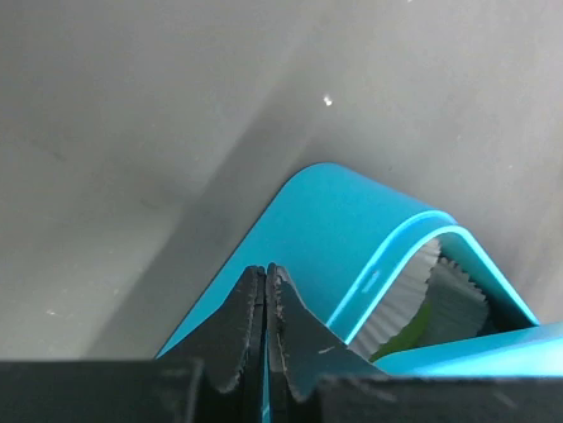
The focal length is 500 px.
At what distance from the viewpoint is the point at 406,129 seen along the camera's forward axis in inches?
8.14

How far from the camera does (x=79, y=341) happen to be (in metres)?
0.156

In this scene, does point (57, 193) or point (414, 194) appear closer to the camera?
point (57, 193)

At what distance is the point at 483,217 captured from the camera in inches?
10.38

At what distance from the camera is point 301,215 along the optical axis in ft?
0.539

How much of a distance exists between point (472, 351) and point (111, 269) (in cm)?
12.8

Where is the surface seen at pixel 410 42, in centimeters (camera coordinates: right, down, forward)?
(4.9, -6.5, 19.1)

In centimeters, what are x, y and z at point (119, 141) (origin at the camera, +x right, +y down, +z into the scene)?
(-4.7, -2.0, 14.1)

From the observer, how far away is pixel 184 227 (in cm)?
16.3

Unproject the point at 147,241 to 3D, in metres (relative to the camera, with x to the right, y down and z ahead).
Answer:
(-0.043, 0.010, 0.157)

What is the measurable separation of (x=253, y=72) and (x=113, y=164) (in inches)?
2.08

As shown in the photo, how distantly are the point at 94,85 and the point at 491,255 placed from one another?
0.234 m

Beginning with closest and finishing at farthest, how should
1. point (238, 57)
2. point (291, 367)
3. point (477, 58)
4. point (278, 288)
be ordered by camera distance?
1. point (291, 367)
2. point (278, 288)
3. point (238, 57)
4. point (477, 58)

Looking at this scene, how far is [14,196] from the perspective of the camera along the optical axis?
0.130 metres

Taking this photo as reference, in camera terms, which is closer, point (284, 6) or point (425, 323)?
point (284, 6)

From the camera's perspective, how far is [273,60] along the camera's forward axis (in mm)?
160

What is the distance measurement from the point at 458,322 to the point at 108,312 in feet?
0.496

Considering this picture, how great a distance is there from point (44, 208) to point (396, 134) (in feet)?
0.446

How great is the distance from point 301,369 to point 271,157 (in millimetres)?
107

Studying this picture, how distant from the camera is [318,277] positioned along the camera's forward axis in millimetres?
146

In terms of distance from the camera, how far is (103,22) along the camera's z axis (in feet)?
0.418

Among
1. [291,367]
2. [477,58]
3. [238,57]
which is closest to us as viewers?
[291,367]

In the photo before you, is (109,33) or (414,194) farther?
(414,194)
